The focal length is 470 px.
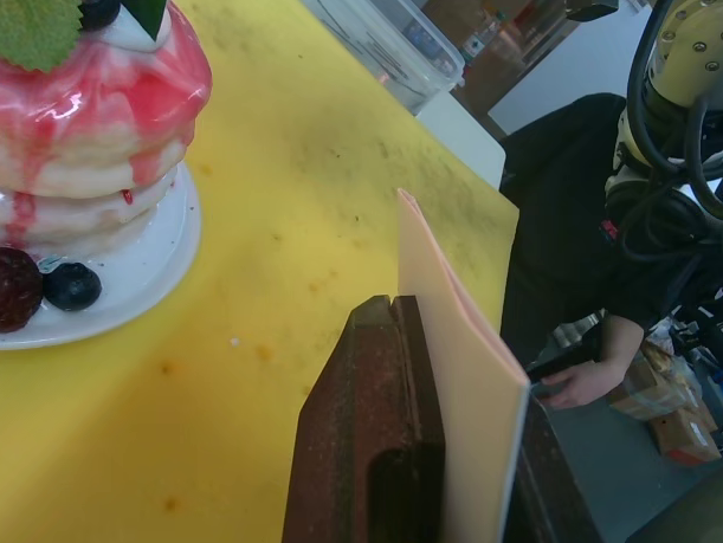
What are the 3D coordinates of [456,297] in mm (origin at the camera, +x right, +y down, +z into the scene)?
(12, 3, 60)

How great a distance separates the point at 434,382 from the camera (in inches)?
2.38

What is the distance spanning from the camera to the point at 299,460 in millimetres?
58

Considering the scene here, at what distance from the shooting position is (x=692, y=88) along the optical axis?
20.1cm

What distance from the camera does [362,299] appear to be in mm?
185

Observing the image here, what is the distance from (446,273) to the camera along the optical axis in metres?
0.064

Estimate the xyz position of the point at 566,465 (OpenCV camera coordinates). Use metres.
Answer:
(0.025, 0.023, 0.056)

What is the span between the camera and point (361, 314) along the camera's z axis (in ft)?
0.251

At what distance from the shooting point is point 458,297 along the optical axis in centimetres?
6.0

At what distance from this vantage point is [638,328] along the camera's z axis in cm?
78.2

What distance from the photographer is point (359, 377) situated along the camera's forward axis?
2.39 inches

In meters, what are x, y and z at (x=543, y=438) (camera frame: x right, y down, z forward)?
(0.022, 0.020, 0.057)

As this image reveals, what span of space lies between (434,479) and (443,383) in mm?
11
